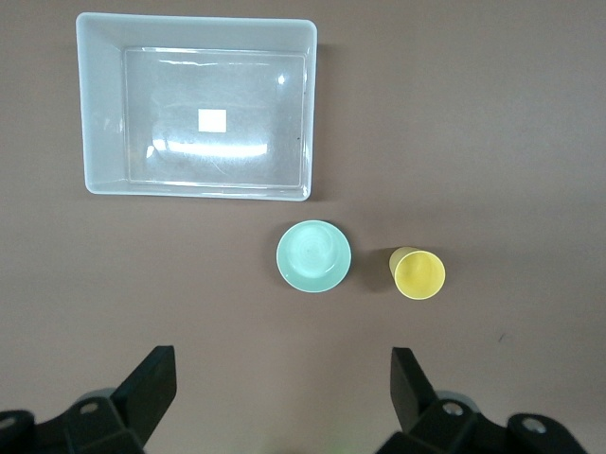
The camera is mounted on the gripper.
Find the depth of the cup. 0.60 metres
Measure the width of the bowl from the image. 0.13 metres
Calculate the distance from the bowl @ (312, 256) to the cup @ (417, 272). 0.17 metres
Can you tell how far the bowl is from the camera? 0.63 metres
